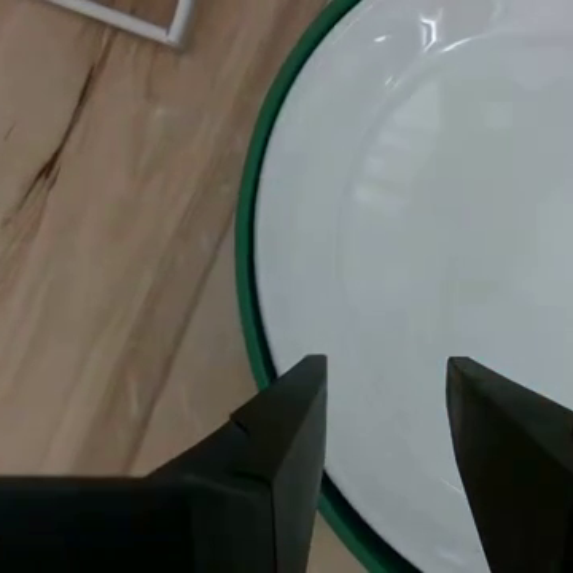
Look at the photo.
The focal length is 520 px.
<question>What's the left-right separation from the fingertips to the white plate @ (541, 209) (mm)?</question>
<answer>right by 73 mm</answer>
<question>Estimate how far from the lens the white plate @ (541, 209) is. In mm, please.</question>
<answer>~211 mm</answer>
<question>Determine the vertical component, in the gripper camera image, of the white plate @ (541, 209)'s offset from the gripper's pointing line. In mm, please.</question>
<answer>up by 15 mm</answer>
